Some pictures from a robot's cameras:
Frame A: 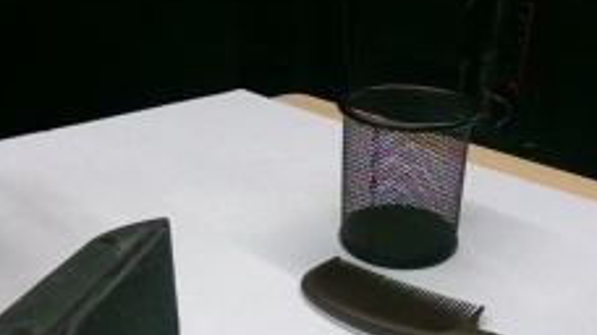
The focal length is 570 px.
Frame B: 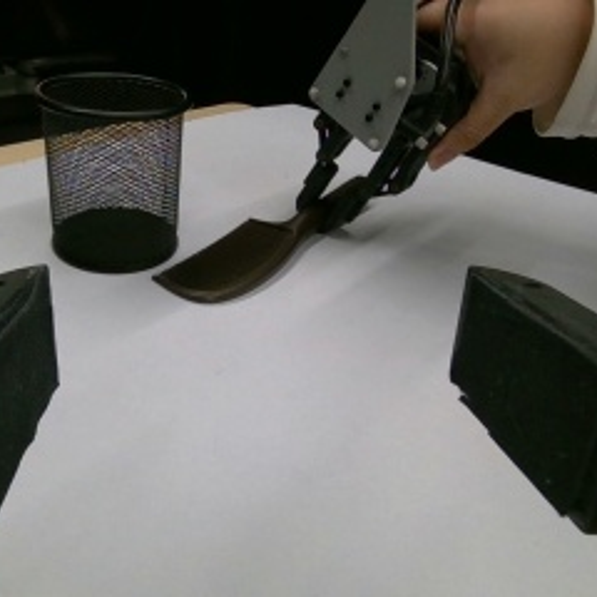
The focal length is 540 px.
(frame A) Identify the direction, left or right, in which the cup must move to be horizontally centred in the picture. left
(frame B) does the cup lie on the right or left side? left
